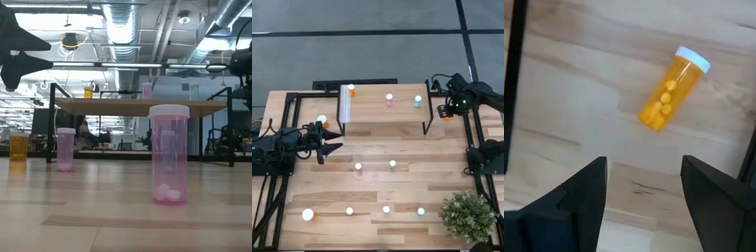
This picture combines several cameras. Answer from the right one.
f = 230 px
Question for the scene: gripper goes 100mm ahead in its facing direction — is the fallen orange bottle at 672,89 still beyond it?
No.
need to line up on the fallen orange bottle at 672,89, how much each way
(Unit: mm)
Right 25mm, up 23mm.
